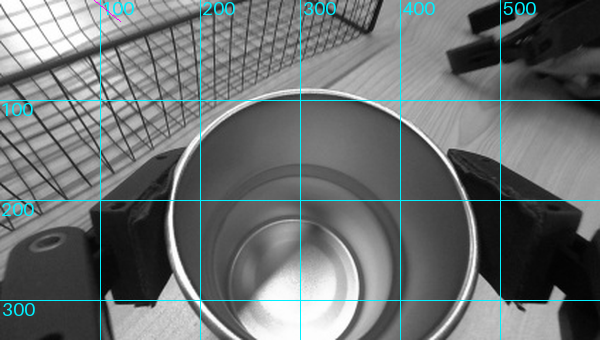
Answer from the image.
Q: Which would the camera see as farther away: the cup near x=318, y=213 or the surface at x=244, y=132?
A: the cup near x=318, y=213
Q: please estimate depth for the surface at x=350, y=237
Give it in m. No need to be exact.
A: ~0.11 m
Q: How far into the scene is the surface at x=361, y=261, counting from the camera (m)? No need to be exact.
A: ~0.11 m
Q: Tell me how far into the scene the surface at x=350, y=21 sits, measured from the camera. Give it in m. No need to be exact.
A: ~0.32 m
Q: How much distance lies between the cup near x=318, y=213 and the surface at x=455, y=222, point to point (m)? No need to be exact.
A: ~0.05 m
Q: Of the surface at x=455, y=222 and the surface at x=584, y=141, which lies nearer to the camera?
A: the surface at x=455, y=222
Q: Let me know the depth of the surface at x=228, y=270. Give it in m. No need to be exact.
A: ~0.11 m
